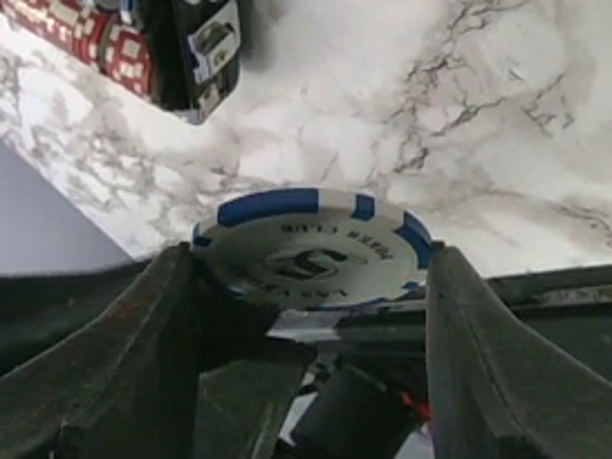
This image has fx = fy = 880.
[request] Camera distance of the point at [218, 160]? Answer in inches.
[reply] About 18.5 inches
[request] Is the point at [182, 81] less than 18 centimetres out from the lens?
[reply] No
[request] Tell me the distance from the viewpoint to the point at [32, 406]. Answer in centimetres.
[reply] About 8.6 centimetres
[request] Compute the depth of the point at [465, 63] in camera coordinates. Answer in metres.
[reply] About 0.282 metres
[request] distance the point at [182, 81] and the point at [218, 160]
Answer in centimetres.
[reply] About 13.7 centimetres
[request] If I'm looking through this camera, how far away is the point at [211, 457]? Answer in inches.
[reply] About 6.8 inches
